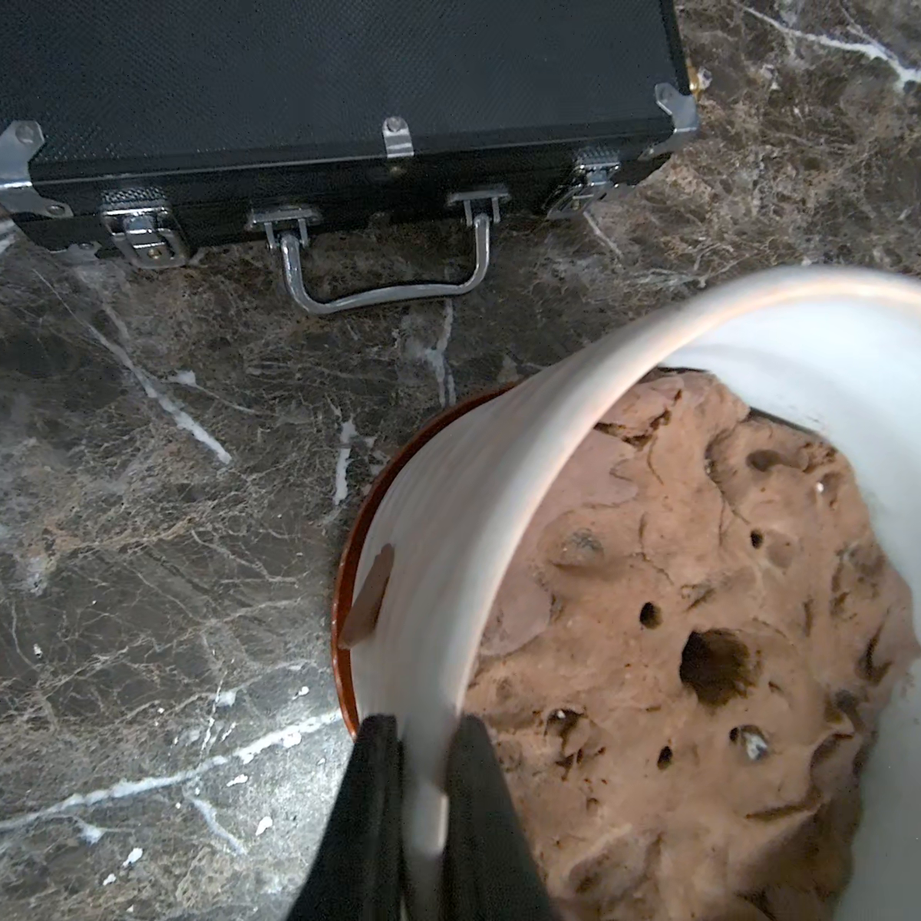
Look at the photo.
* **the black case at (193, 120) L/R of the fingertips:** left
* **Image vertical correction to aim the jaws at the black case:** up
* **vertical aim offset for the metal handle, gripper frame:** 36 mm up
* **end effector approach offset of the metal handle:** 207 mm
